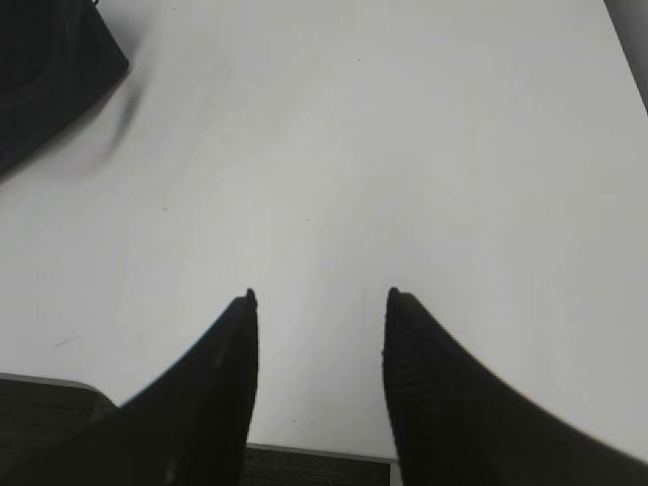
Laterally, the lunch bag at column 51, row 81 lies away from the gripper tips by one hundred ninety-five millimetres left.
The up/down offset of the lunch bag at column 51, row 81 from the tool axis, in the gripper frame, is sixteen millimetres up.
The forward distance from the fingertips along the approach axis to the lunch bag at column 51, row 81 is two hundred eighty-eight millimetres.
